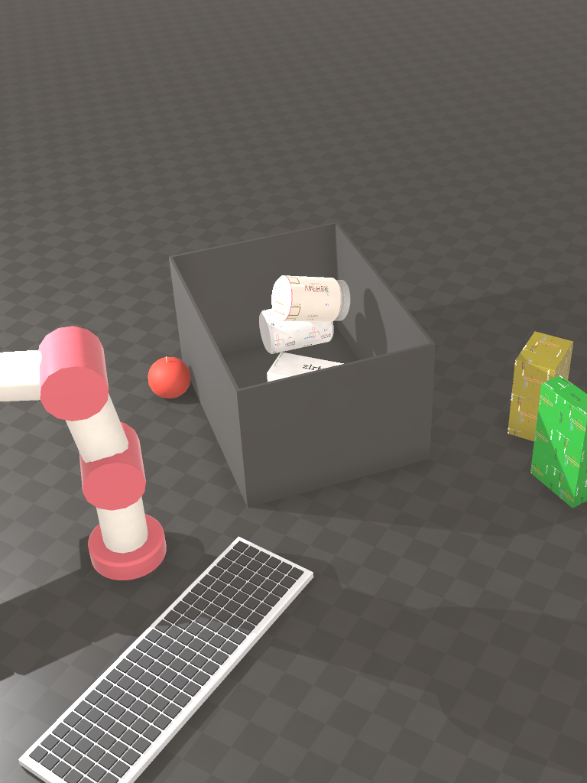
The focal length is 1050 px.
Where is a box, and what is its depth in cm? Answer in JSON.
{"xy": [530, 376], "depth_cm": 161.1}
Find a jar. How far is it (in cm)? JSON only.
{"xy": [310, 299], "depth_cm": 166.2}
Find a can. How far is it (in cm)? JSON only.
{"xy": [291, 333], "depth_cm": 173.1}
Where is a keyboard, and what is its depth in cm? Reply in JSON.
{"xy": [168, 670], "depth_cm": 133.2}
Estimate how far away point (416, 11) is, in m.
3.37
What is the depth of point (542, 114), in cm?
269.1
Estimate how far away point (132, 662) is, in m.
1.35
